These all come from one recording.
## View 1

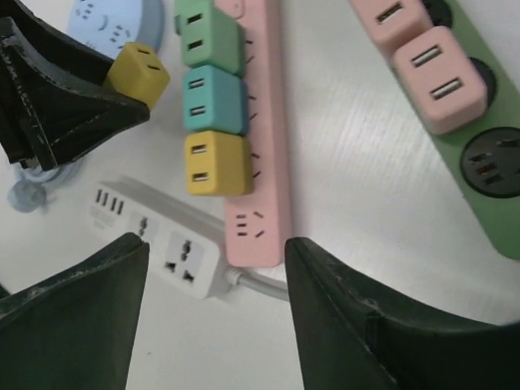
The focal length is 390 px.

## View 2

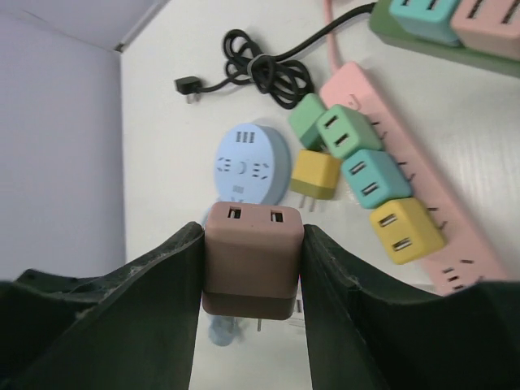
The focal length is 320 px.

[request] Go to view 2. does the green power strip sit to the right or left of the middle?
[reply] right
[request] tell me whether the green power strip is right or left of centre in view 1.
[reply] right
